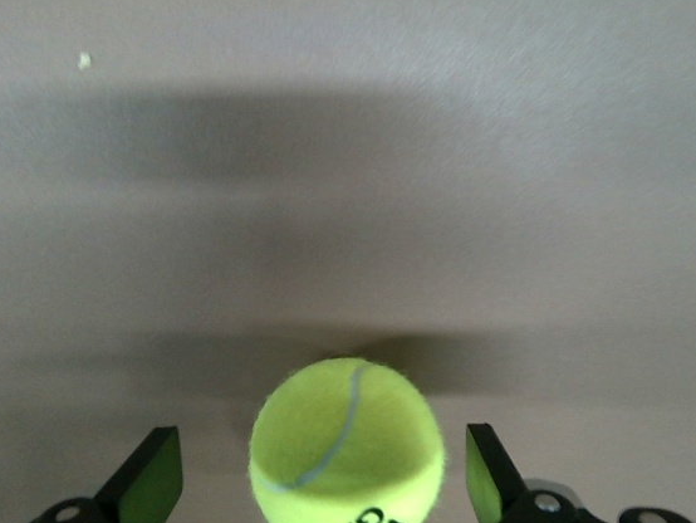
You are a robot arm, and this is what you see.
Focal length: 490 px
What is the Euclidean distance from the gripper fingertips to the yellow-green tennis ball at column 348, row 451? around 1.9 cm
